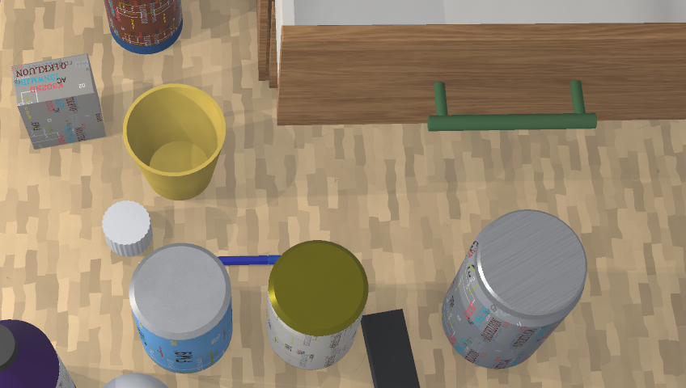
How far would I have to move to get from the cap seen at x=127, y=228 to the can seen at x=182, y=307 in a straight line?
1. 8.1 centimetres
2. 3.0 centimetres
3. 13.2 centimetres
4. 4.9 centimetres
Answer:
3. 13.2 centimetres
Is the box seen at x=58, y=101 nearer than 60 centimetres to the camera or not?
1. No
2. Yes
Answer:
1. No
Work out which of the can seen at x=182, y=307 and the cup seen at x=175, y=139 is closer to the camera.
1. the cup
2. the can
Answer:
2. the can
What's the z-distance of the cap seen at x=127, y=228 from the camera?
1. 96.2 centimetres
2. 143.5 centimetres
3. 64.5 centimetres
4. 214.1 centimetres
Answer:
1. 96.2 centimetres
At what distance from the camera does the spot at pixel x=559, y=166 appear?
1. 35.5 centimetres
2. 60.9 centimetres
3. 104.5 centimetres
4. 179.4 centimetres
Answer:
3. 104.5 centimetres
